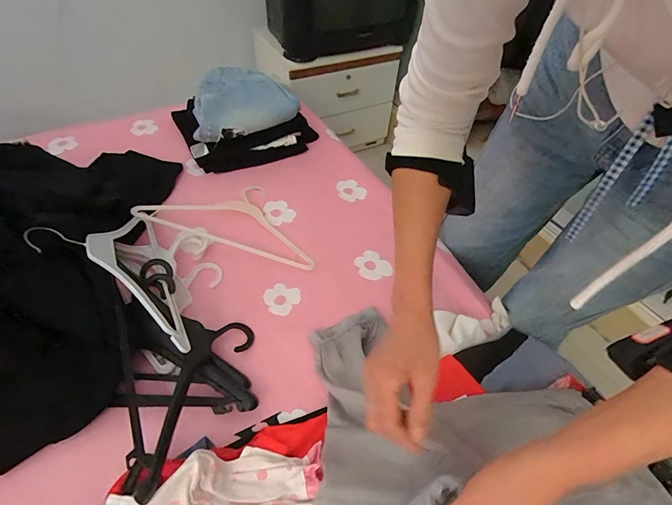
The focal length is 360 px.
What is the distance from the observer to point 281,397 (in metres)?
0.56

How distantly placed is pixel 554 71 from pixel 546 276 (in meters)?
0.31

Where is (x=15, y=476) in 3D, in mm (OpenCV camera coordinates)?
(-421, 293, 471)

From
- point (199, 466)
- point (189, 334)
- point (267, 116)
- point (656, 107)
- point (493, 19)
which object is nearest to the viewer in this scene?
point (493, 19)

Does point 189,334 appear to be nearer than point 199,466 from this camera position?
No

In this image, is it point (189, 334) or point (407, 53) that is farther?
point (407, 53)

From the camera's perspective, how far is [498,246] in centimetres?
73.0

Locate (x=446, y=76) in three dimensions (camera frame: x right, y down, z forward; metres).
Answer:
(0.102, -0.162, 0.330)

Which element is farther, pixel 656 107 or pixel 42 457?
pixel 42 457

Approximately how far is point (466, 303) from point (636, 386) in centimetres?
39.8

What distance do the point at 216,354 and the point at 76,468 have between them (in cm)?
22.3

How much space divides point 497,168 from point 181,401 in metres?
0.63

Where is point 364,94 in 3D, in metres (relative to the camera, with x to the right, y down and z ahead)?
(0.128, -0.704, 1.607)

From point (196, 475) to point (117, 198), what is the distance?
53.9 centimetres

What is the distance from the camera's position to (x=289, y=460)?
465mm

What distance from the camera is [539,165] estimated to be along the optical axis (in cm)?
57.3

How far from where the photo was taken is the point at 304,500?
41.3 cm

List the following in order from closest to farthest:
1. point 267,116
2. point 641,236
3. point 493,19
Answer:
point 493,19, point 641,236, point 267,116

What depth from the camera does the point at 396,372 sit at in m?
0.34

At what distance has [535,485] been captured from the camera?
0.29 m

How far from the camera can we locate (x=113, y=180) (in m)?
0.76

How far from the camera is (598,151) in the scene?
1.497 feet

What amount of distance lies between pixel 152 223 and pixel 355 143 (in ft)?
4.02
